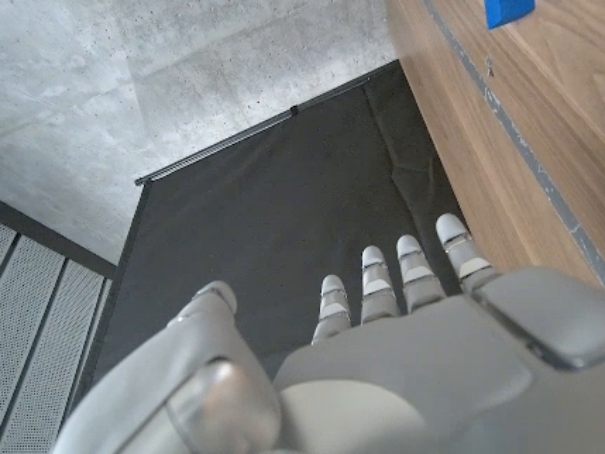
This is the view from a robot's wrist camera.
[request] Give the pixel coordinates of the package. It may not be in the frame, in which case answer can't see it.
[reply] can't see it
[request] Which sits closer to the camera, the point at (144, 31) or the point at (481, 210), in this frame?
[reply] the point at (481, 210)
[request] Locate the blue block with one point. It may not be in the frame, in which case answer can't see it.
[reply] (506, 2)
